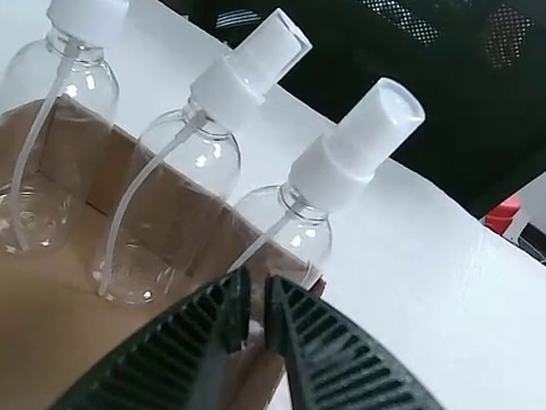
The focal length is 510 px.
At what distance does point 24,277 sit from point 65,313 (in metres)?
0.027

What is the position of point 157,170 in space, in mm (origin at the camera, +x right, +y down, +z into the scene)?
(-47, -14, 208)

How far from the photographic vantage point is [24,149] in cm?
21.5

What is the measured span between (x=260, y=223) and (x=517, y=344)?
0.280m

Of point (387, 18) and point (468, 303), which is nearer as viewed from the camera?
point (468, 303)

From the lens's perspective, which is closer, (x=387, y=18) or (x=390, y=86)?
(x=390, y=86)

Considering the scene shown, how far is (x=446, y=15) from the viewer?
49.5 cm

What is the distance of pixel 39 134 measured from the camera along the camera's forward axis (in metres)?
0.211

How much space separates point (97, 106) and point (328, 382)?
16.2 centimetres

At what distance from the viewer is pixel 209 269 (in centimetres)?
22.3

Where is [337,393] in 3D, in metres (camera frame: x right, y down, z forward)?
(0.012, 0.034, 0.092)

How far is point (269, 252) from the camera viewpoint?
0.642 ft

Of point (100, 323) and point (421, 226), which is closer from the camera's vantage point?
point (100, 323)

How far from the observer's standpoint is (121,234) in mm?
235

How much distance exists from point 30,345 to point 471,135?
0.487 m

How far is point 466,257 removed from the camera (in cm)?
42.7

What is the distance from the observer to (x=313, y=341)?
0.353 feet

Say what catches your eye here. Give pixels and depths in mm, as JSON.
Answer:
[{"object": "capped bottles", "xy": [285, 195], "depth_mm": 185}]
